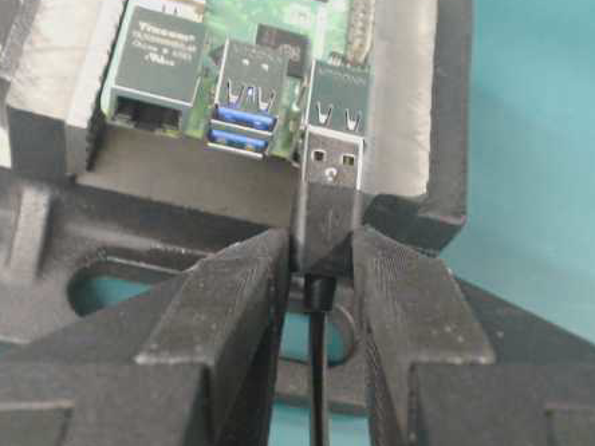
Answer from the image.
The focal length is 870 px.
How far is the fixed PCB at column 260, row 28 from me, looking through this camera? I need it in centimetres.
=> around 20.9 centimeters
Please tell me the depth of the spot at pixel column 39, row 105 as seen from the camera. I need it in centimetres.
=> around 18.4 centimeters
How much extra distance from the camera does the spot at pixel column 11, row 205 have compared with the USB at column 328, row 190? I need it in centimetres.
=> around 4.1 centimeters
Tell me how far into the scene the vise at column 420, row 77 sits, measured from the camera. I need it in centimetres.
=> around 22.2 centimeters
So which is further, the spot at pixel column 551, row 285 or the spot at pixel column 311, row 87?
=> the spot at pixel column 551, row 285
